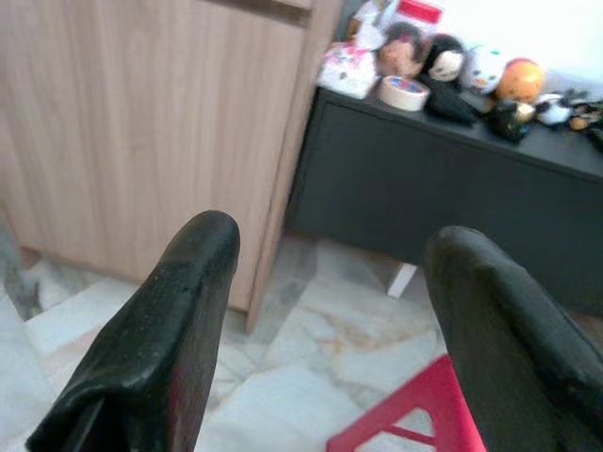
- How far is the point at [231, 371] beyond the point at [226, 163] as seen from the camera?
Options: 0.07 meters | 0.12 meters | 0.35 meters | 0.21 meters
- 0.21 meters
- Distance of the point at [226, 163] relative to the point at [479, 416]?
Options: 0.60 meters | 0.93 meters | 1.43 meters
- 0.60 meters
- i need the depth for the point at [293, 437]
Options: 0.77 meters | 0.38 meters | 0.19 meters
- 0.77 meters
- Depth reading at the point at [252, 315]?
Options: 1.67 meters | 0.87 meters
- 0.87 meters
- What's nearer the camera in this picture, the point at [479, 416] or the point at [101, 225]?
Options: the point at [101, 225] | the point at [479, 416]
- the point at [479, 416]
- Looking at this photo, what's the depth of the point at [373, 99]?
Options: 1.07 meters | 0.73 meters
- 0.73 meters
